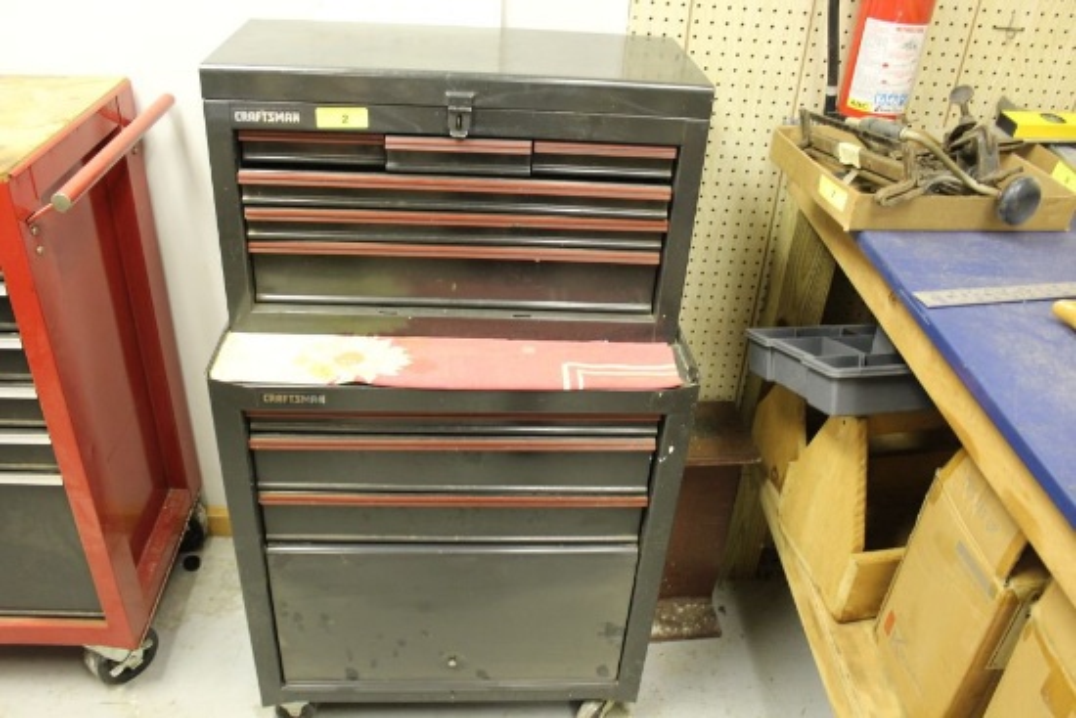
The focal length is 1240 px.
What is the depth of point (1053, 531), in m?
1.312
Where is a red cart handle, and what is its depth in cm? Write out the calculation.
Pixel: (106, 157)
Opposite edges: (32, 220), (173, 96)
Apparent span = sqrt((173 - 32)^2 + (220 - 96)^2) = 188 px
Real span ≈ 26.2 cm
Depth = focal length * real span / apparent span = 1240 * 26.2 / 188 = 172.8 cm
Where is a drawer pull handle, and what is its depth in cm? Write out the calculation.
Pixel: (458, 253)
Opposite edges: (247, 245), (658, 257)
Apparent span = sqrt((658 - 247)^2 + (257 - 245)^2) = 411 px
Real span ≈ 56.3 cm
Depth = focal length * real span / apparent span = 1240 * 56.3 / 411 = 169.9 cm
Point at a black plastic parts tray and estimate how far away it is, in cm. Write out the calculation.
Pixel: (836, 368)
Opposite edges: (748, 343), (926, 394)
Apparent span = sqrt((926 - 748)^2 + (394 - 343)^2) = 185 px
Real span ≈ 25.6 cm
Depth = focal length * real span / apparent span = 1240 * 25.6 / 185 = 171.6 cm
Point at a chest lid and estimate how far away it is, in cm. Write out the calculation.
Pixel: (456, 67)
Opposite edges: (206, 59), (711, 87)
Apparent span = sqrt((711 - 206)^2 + (87 - 59)^2) = 506 px
Real span ≈ 65.6 cm
Depth = focal length * real span / apparent span = 1240 * 65.6 / 506 = 160.8 cm
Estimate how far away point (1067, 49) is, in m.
1.988
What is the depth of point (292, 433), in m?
1.734
